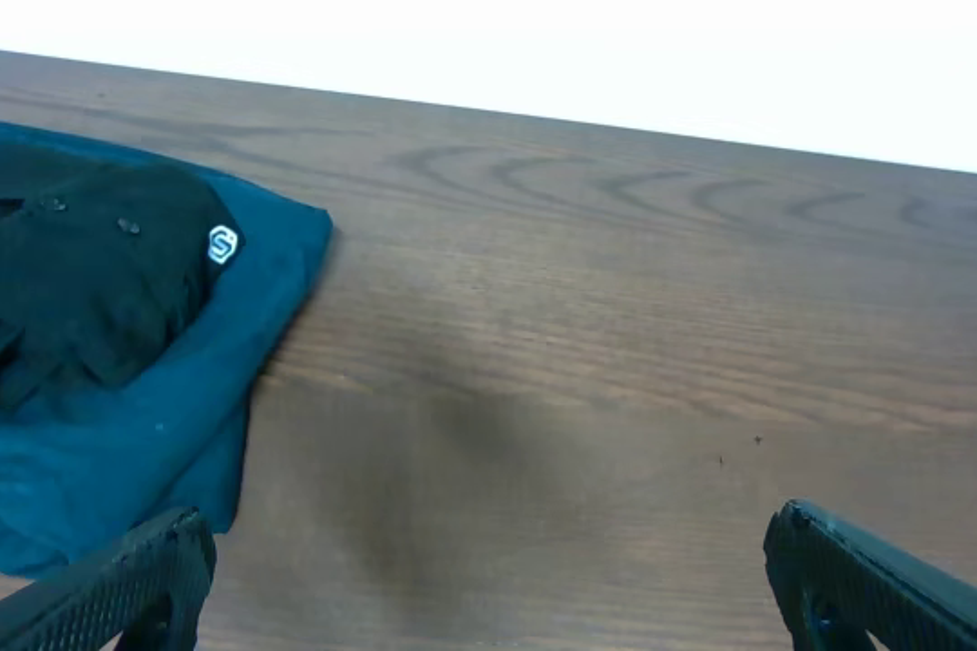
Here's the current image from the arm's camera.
Is the gripper more to the left than the black garment at x=73, y=246 is? (Y/N) -> N
left/right distance from the fingertips to the cloth at x=40, y=478 -> 21.4 centimeters to the left
Is the cloth at x=40, y=478 beyond where the jaws end up after a 8.9 centimeters advance along their pointing direction? (Y/N) -> Y
